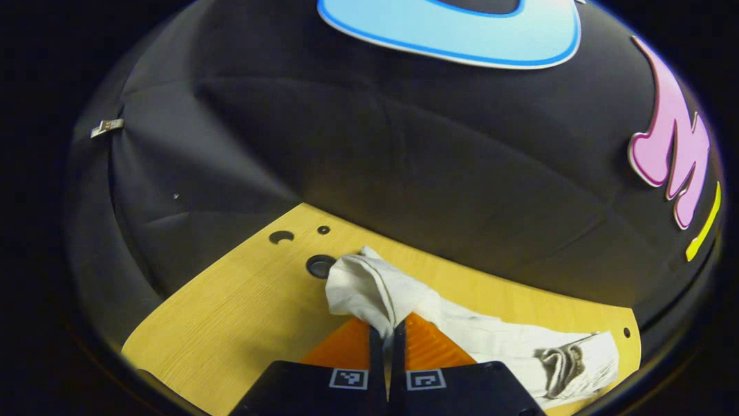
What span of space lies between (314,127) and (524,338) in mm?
465

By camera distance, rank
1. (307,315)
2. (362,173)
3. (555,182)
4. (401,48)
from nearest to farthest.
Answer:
(401,48) → (555,182) → (307,315) → (362,173)

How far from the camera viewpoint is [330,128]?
0.276m

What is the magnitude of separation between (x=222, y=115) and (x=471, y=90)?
417 millimetres

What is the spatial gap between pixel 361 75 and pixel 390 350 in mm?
277

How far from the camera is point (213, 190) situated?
1.307ft

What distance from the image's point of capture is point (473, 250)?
32.9cm

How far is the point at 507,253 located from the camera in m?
0.300

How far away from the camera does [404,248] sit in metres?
0.394

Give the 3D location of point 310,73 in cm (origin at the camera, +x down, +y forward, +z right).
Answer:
(-19.2, 22.4, -7.9)

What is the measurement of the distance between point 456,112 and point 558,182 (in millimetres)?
154

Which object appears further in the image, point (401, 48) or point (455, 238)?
point (455, 238)

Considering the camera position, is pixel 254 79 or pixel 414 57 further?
pixel 254 79

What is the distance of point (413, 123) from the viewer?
22.7 cm

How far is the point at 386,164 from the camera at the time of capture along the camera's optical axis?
11.19 inches

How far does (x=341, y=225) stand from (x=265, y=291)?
0.207 metres

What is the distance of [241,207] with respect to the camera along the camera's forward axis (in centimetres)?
43.5

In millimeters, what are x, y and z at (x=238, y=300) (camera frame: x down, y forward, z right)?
(136, 231, -177)

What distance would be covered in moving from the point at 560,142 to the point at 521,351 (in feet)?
1.036

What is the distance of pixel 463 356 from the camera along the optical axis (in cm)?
7.1

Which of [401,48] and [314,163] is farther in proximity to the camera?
[314,163]

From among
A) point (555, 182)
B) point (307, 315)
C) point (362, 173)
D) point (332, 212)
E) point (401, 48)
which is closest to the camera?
point (401, 48)

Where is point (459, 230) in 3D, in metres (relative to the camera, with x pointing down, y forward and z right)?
(0.039, 0.312, 0.135)
